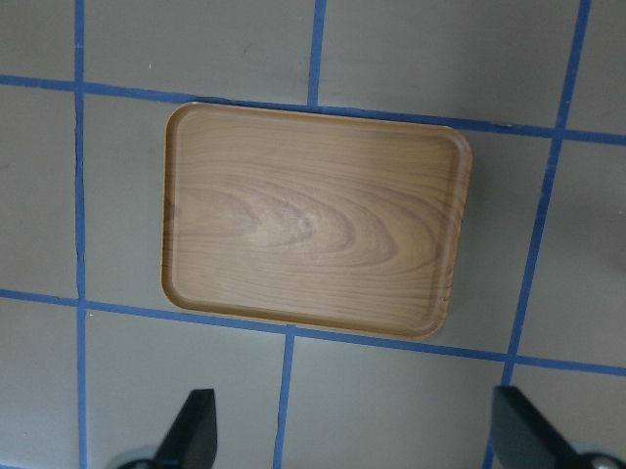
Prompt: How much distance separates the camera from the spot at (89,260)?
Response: 50.5cm.

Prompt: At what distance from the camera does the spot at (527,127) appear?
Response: 44.0cm.

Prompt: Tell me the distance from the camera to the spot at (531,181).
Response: 45.0cm.

